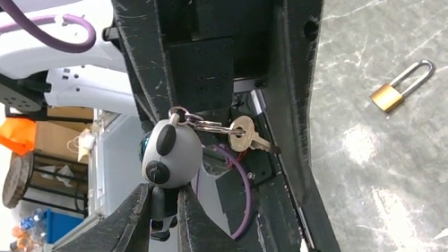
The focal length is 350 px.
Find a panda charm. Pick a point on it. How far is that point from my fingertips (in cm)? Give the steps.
Where the fingertips would meet: at (164, 191), depth ≈ 14.9 cm
Panda charm: at (173, 152), depth ≈ 13.1 cm
Ahead = object depth − fingertip depth = 13.1 − 14.9 = -1.8 cm
Right of the fingertips ≈ 0.4 cm
Down from the fingertips ≈ -1.7 cm
Distance = √(ahead² + right² + down²) = √((-1.8)² + 0.4² + (-1.7)²) = 2.5 cm
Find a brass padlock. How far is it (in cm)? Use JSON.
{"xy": [386, 96], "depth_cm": 43.5}
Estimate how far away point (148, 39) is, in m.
0.162
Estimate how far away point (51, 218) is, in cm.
205.0
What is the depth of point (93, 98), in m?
0.486
